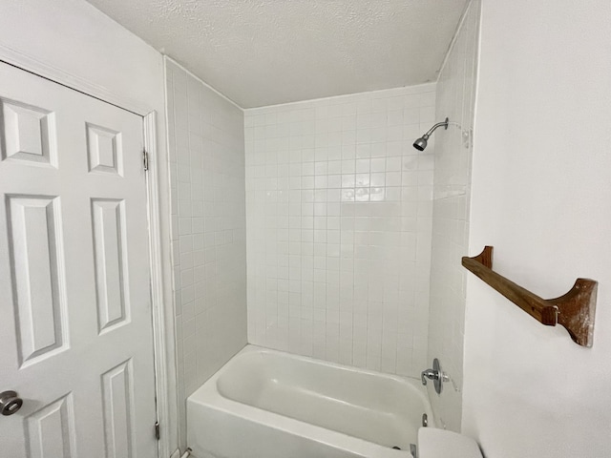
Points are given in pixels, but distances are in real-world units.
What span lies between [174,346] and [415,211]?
1724mm

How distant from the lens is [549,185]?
1.41 feet

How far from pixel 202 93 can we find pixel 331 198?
1.11 meters

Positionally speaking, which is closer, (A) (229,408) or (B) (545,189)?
(B) (545,189)

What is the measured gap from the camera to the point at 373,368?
70.6 inches

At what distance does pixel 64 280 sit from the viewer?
2.84 ft

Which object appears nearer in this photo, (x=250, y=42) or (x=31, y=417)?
(x=31, y=417)

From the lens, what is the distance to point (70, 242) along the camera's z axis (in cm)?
88

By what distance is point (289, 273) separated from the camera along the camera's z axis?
1.96 meters

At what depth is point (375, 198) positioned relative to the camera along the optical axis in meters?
1.72

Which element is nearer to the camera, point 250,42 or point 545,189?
point 545,189

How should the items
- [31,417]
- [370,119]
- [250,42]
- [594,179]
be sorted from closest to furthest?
1. [594,179]
2. [31,417]
3. [250,42]
4. [370,119]

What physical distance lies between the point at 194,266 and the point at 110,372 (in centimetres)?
60

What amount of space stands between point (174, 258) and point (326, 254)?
1047mm

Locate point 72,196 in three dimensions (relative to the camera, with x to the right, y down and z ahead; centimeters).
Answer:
(-88, -12, 89)

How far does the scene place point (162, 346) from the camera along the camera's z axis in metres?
1.25

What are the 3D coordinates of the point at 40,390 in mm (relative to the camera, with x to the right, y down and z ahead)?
(-906, 554, 808)

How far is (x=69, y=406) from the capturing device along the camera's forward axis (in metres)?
0.90

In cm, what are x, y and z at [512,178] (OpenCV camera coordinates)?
(51, -12, 58)

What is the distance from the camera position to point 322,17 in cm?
102

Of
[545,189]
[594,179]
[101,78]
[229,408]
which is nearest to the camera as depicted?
[594,179]

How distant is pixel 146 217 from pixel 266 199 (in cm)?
94

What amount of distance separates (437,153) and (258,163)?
1323 mm
